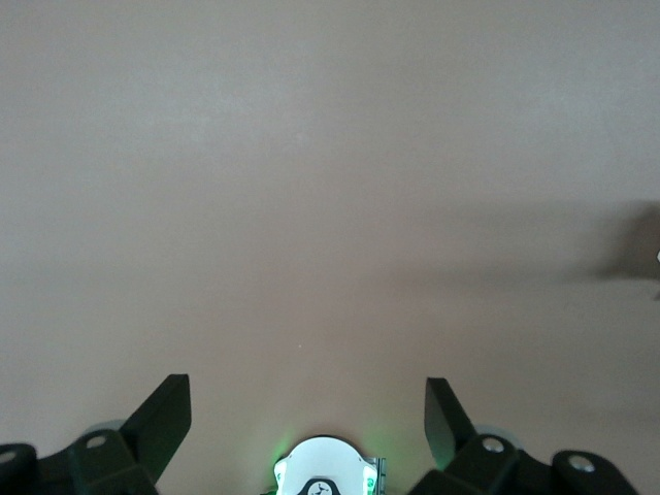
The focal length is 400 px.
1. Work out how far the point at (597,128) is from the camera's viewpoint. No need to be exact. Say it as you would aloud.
Fifty-five centimetres.
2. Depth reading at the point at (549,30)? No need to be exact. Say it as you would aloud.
Fifty-three centimetres.
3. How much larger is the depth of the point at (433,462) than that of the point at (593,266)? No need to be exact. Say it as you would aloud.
Ten centimetres.
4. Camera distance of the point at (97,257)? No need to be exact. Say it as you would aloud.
Sixty-seven centimetres.
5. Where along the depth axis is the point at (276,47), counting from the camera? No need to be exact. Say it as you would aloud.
Fifty-six centimetres.
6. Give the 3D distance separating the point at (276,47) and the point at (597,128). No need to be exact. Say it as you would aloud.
Forty-six centimetres.
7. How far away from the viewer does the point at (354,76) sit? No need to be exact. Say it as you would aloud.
Fifty-six centimetres.
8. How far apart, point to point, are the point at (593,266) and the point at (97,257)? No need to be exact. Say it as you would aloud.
Seventy-nine centimetres.
